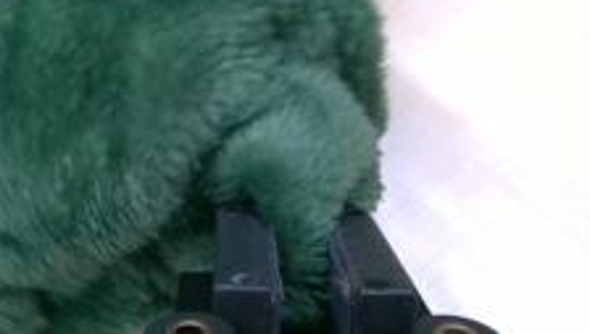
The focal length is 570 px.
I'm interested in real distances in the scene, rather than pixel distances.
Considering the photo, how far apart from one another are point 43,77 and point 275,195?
4.4 cm

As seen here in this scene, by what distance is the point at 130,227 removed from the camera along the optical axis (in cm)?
9.2

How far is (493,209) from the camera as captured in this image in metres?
0.158

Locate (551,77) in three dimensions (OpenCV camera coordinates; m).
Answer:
(0.075, -0.026, 0.179)

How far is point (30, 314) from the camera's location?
0.108m

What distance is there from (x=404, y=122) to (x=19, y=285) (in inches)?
4.50

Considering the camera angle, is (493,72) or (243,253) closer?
(243,253)

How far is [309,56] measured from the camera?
0.103 m

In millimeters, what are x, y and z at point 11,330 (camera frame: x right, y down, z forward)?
(-56, 33, 107)

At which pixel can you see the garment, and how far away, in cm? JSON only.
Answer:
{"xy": [69, 122], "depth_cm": 10.7}

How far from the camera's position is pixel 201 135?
0.298 feet

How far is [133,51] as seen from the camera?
0.108 meters

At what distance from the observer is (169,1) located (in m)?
0.105

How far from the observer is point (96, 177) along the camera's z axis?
0.090 meters

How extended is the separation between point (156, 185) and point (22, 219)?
2.5 centimetres

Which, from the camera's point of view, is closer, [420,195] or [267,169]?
[267,169]

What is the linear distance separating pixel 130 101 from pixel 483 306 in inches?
3.84

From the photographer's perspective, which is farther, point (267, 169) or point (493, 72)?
point (493, 72)
